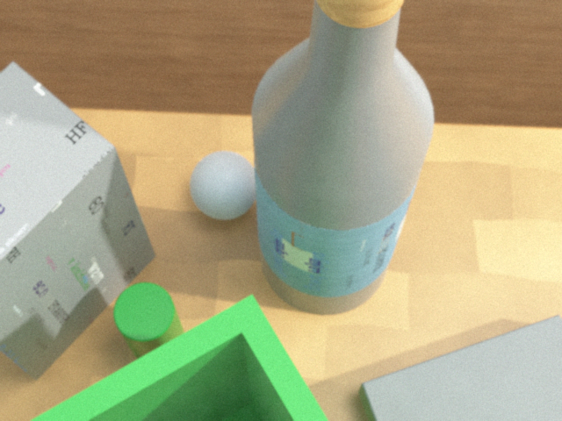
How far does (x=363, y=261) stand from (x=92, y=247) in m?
0.134

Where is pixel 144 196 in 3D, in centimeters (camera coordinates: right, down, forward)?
(-8.1, -0.8, 61.8)

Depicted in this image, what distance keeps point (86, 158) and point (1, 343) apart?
0.111 m

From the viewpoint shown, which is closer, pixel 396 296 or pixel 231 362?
pixel 231 362

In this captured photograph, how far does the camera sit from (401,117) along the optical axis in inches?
15.70

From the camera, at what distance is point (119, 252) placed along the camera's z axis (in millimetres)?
550

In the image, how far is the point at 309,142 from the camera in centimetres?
40.0

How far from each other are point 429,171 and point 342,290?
117mm

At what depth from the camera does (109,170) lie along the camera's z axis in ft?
1.531

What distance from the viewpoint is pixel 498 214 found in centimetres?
61.4

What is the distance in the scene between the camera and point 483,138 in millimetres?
631

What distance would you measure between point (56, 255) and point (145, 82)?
586 millimetres

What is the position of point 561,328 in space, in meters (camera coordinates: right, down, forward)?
(0.152, 0.064, 0.562)

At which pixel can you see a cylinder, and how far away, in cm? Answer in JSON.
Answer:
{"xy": [146, 317], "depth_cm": 52.5}

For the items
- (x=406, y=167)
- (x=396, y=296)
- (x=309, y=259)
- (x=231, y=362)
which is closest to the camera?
(x=406, y=167)

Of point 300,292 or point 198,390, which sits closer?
point 198,390

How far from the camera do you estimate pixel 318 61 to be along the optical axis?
0.368m

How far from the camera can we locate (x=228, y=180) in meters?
0.580
